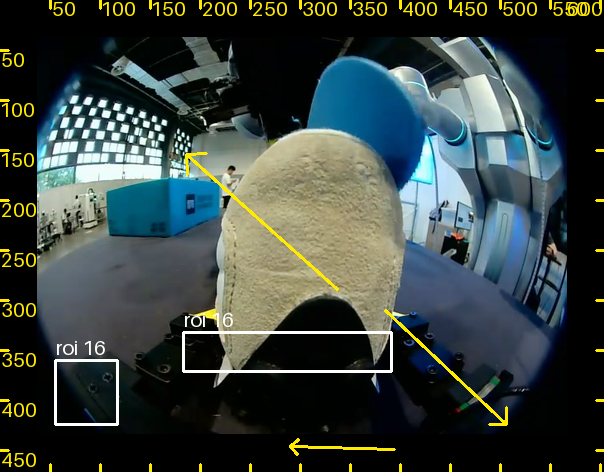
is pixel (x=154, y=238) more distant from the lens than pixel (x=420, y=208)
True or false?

False

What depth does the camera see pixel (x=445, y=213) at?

Around 213.2cm

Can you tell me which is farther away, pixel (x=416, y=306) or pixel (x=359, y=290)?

Pixel (x=416, y=306)

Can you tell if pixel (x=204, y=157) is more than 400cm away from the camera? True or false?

True

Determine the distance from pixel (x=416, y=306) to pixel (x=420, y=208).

Around 341.2cm

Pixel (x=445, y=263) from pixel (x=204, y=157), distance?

Around 676.7cm

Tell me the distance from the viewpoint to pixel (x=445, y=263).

Around 27.2cm

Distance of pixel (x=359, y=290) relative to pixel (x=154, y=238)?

Around 45.1cm

